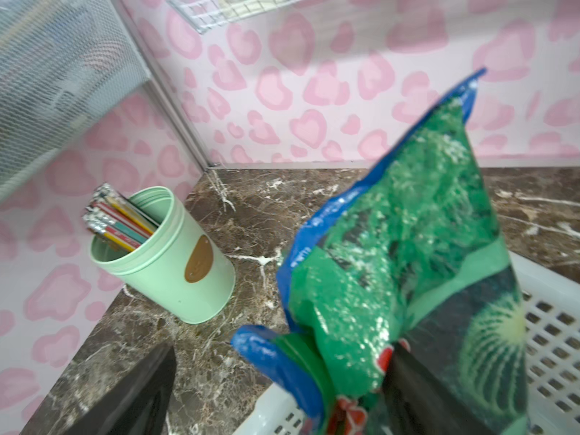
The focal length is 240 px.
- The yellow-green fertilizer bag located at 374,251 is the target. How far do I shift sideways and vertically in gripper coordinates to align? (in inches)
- right: 1.3 inches / up: 1.6 inches
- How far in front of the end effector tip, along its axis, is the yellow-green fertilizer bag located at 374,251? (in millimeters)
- roughly 8 millimeters
